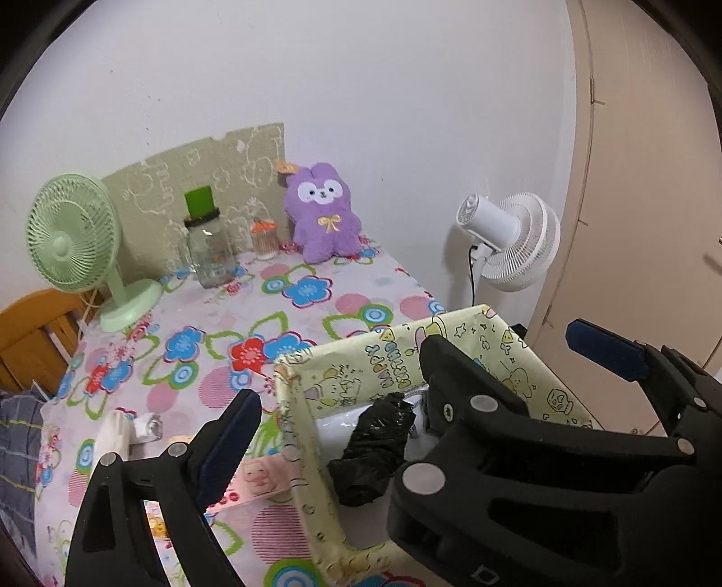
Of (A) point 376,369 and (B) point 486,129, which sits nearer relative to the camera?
(A) point 376,369

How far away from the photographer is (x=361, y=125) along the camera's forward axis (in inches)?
20.61

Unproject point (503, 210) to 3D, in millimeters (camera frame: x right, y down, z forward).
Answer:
(354, -266, 608)

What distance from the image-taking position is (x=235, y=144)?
452mm

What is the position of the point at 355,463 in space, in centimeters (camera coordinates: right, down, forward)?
(-0.6, 10.6, 17.9)

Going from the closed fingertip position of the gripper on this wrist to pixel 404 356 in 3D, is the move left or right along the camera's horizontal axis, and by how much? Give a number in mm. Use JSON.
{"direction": "right", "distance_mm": 35}

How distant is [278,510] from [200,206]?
1.505 ft

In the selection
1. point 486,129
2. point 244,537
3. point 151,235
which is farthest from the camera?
point 486,129

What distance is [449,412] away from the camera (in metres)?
0.073

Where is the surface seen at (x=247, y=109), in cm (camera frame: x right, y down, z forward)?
(-23.8, -42.1, 41.4)

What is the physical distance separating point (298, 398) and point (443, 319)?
135mm

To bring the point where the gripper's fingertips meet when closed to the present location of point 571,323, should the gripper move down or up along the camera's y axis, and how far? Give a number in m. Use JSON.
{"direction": "up", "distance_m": 0.030}

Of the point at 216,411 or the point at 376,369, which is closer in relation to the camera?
the point at 376,369

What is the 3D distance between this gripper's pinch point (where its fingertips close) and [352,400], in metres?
0.119

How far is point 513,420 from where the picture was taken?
55mm

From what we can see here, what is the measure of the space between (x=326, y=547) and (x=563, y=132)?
127.1 cm

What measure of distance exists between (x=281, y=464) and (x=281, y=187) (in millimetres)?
541

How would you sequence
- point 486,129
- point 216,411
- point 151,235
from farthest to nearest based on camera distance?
point 486,129
point 151,235
point 216,411

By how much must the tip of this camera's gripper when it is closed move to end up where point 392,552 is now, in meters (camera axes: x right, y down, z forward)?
(0.013, 0.076, -0.036)

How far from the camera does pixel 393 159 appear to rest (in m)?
0.599

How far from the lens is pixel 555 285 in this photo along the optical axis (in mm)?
1014

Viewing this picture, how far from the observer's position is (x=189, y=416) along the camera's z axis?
0.845ft

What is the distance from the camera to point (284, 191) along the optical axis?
1.821 ft

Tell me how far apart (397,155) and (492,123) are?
0.344m

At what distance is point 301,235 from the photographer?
0.508 meters

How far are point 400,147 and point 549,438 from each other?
2.276 ft

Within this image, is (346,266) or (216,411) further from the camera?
(346,266)
